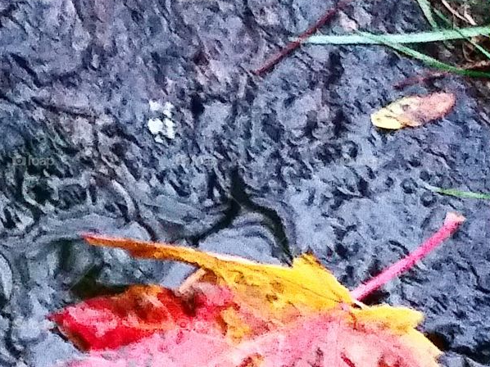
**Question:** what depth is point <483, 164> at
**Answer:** Roughly 22.6 cm.

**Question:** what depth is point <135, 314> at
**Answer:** Roughly 20.7 cm.

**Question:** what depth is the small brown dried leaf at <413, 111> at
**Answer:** Roughly 22.8 cm.

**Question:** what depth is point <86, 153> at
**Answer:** Roughly 22.5 cm.

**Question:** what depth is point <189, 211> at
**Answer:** Roughly 22.3 cm.

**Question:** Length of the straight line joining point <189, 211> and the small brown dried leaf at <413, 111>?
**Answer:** Just about 4.3 cm.

